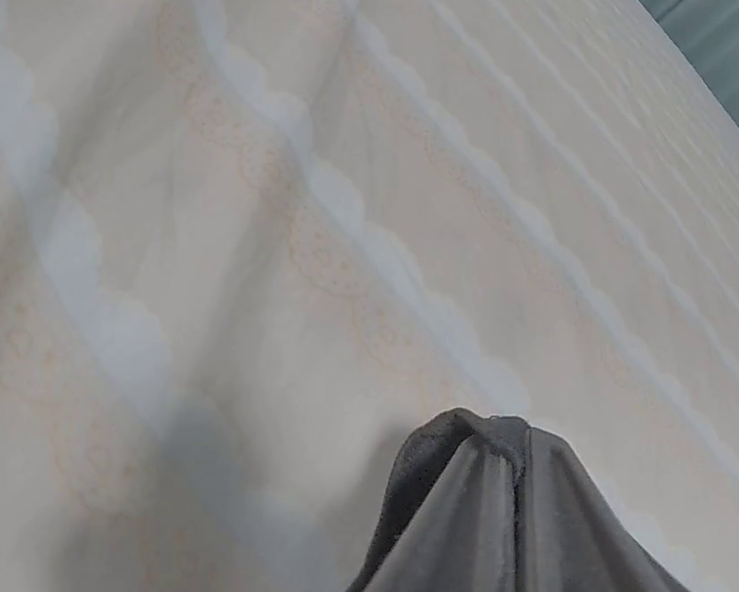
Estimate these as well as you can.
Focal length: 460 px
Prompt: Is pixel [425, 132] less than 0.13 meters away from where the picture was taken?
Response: No

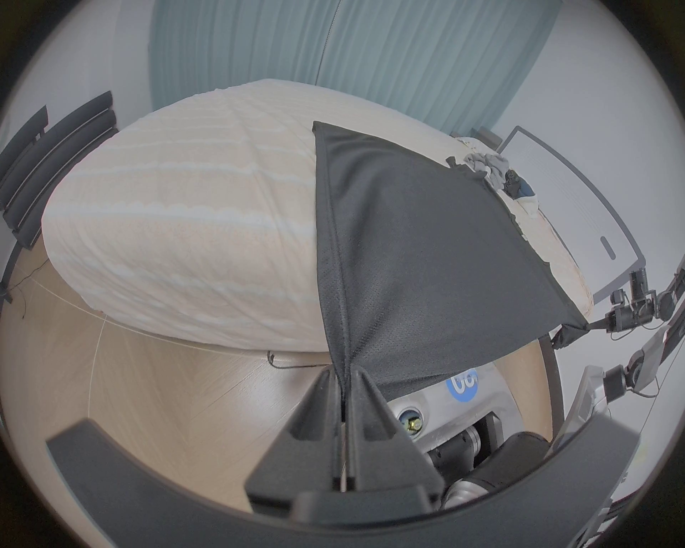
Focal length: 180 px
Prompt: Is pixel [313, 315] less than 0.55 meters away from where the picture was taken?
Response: Yes

